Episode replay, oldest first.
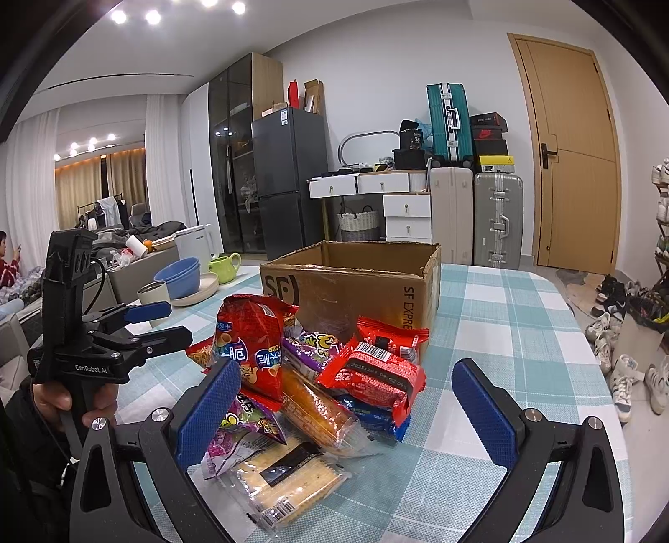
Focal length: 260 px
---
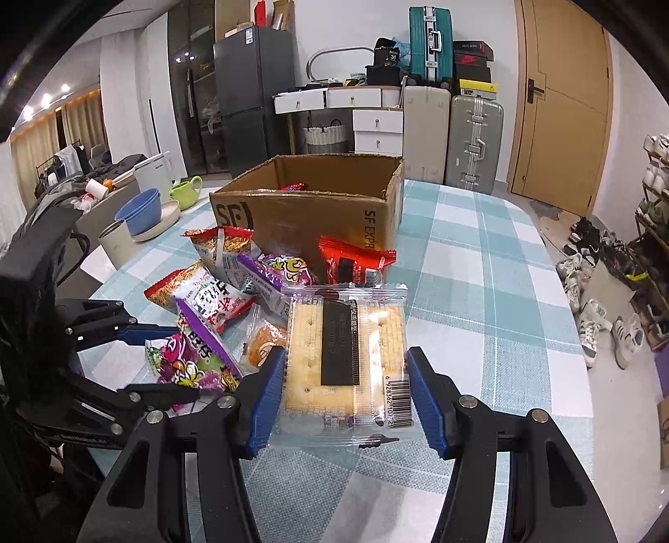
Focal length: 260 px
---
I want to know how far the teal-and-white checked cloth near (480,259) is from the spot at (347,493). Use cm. approximately 35.5 centimetres
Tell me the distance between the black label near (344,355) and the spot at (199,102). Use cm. approximately 374.3 centimetres
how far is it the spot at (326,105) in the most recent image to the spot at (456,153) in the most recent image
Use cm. approximately 116.3 centimetres
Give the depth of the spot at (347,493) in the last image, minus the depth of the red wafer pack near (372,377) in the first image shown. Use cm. -6.0 centimetres
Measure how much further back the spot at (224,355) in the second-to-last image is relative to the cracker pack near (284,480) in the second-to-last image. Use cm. approximately 3.9 centimetres
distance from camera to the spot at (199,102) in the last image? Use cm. approximately 223.0 centimetres
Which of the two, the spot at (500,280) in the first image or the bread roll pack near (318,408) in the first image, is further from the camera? the spot at (500,280) in the first image
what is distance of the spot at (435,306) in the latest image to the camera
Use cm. approximately 28.5 centimetres
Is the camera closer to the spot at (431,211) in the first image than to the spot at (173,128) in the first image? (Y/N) Y
